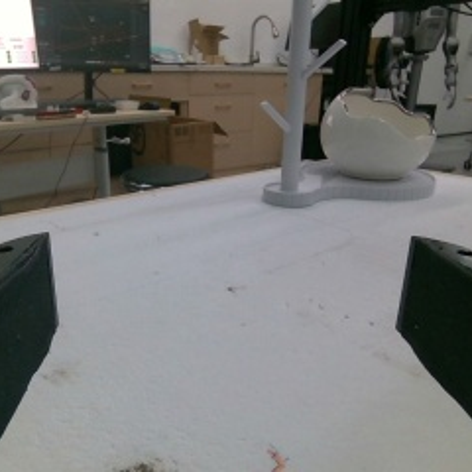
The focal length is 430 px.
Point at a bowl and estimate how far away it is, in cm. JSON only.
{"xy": [376, 136], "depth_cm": 49.9}
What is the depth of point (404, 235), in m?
0.420
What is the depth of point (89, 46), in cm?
156.6
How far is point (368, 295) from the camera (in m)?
0.299
